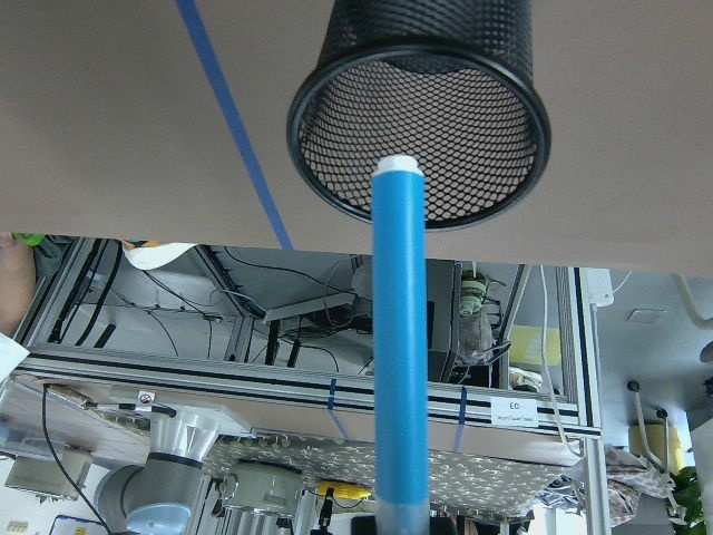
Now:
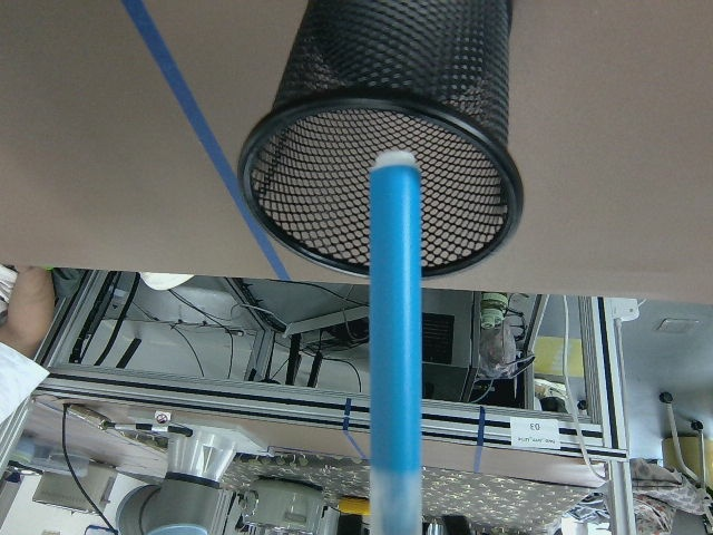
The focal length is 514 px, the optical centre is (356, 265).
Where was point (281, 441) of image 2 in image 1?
[264, 422]
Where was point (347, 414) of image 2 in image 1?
[331, 393]
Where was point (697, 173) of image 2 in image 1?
[689, 145]
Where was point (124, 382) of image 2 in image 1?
[106, 362]
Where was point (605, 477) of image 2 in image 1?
[580, 454]
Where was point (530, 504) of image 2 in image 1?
[506, 484]
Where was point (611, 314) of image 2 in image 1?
[587, 300]
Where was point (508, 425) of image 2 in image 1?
[489, 404]
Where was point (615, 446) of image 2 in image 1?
[590, 424]
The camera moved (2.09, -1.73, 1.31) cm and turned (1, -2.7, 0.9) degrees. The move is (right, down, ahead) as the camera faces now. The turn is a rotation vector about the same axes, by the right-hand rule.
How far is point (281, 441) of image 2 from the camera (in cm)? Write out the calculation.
Same point in image 1: (264, 422)
Lens distortion: small
Corrected for the turn = (264, 422) rotated by (-1, 2.7, -0.9) degrees = (291, 432)
Parallax in x = 291 - 281 = 10 px
Pixels from centre = 291 - 356 = -65 px
Depth = (focal length × move right - pixels from centre × move ahead) / parallax = (514 × 2.09 - (-65) × 1.31) / 10 = (1074.26 - (-85.15)) / 10 = 1159.41 / 10 = 115.9 cm
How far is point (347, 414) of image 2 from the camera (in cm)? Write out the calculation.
Same point in image 1: (331, 393)
Lens distortion: small
Corrected for the turn = (331, 393) rotated by (-1, 2.7, -0.9) degrees = (357, 403)
Parallax in y = 403 - 414 = -11 px
Pixels from centre = 403 - 265 = 138 px
Depth = (focal length × move down - pixels from centre × move ahead) / parallax = (514 × (-1.73) - 138 × 1.31) / (-11) = (-889.22 - 180.78) / (-11) = -1070 / (-11) = 97.3 cm
